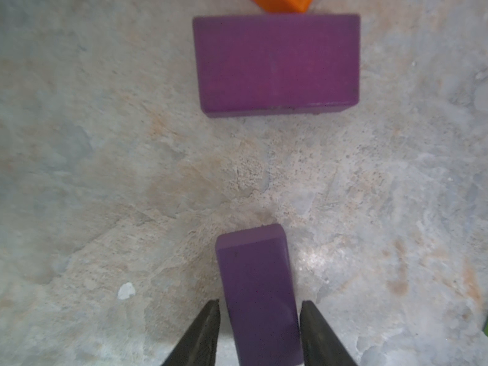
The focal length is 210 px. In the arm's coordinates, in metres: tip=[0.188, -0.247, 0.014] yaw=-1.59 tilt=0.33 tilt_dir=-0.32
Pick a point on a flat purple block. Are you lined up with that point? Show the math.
Flat purple block: at (277, 63)
Going straight down, the gripper lands at: (261, 307)
Offset right in the picture ≈ 0.005 m
Offset up in the picture ≈ 0.095 m
Picture right, in the arm's axes = (cos(yaw), sin(yaw)) = (cos(-1.59), sin(-1.59)) = (-0.019, -1.000)
Picture up, in the arm's axes = (-sin(yaw), cos(yaw)) = (1.000, -0.019)
Move = offset right × picture right + offset up × picture up = 0.005 × (-0.019, -1.000) + 0.095 × (1.000, -0.019) = (0.095, -0.007) m
Target = tip + move = (0.188, -0.247) + (0.095, -0.007) = (0.283, -0.254) m
Length of the move = √(0.095² + (-0.007)²) = 0.095 m
Lined up (within 0.02 m)? 0.095 ≥ 0.02, so no
